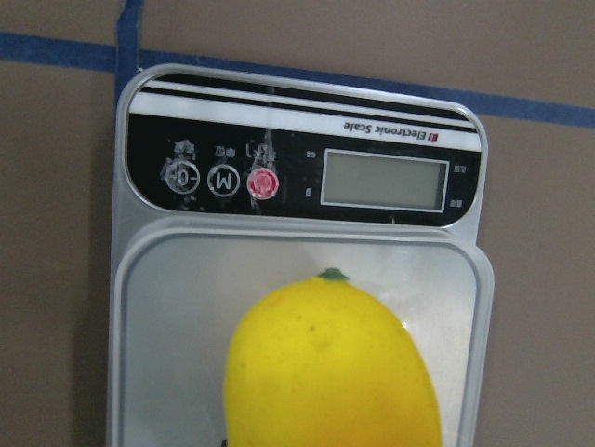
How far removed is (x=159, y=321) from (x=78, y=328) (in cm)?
3.7

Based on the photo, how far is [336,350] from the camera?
0.421ft

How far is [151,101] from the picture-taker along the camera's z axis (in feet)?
0.475

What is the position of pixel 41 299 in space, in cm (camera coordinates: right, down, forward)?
(-9.5, 2.7, 15.9)

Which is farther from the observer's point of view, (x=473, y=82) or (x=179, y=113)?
(x=473, y=82)

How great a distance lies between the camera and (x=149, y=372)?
153 mm

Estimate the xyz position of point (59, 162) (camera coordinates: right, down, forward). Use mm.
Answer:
(-86, -23, 155)

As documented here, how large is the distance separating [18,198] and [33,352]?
58mm

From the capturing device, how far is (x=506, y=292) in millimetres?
207

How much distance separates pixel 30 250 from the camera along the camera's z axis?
0.156 metres

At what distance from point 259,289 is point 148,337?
1.66 inches

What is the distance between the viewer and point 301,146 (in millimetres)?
158

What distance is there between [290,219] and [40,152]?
92 millimetres

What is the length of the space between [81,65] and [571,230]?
22.8 centimetres

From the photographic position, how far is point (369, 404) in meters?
0.125

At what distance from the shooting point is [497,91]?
7.62 inches

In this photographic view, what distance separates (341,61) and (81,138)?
4.10 inches

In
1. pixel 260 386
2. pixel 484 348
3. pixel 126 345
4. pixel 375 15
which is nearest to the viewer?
pixel 260 386

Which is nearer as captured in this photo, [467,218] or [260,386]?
[260,386]

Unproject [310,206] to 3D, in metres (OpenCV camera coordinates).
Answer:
(0.005, -0.007, 0.162)

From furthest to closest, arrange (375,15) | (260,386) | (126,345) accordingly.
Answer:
(375,15), (126,345), (260,386)

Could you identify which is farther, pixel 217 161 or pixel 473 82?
pixel 473 82

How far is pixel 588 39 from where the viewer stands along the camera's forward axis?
20.2 cm
